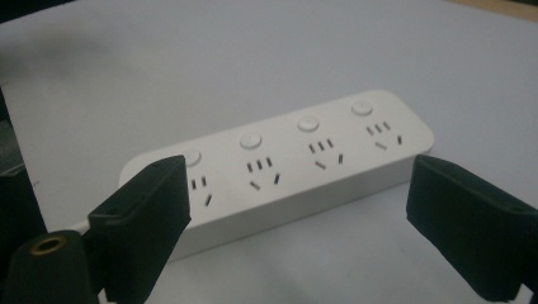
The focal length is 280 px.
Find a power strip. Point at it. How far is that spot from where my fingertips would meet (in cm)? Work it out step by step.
Where the fingertips would meet: at (290, 167), depth: about 11.2 cm
Power strip: at (298, 157), depth: about 17.4 cm
Forward = object depth - fingertip depth = 17.4 - 11.2 = 6.2 cm
Right of the fingertips: about 1.0 cm
Down from the fingertips: about -0.3 cm
Straight-line distance = sqrt(forward^2 + right^2 + down^2) = sqrt(6.2^2 + 1.0^2 + (-0.3)^2) = 6.3 cm
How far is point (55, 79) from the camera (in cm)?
31.8
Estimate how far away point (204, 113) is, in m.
0.257
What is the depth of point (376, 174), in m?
0.170
